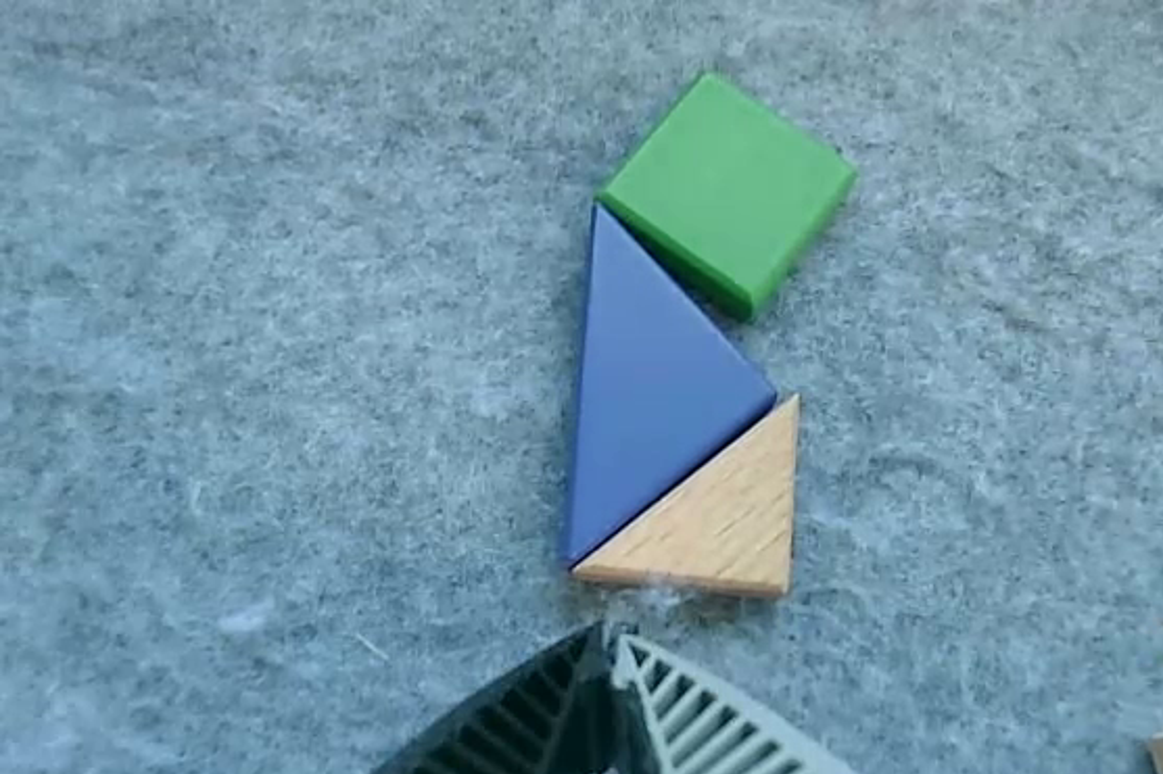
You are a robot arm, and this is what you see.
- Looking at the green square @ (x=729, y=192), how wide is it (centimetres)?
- Approx. 3.2 centimetres
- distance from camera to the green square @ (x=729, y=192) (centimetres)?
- Approx. 16.0 centimetres
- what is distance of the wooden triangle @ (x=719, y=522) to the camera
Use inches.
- Approx. 5.7 inches
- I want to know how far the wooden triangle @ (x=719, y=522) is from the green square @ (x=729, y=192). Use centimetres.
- Approx. 5.7 centimetres
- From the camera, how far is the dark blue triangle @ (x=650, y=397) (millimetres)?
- Approx. 150 millimetres
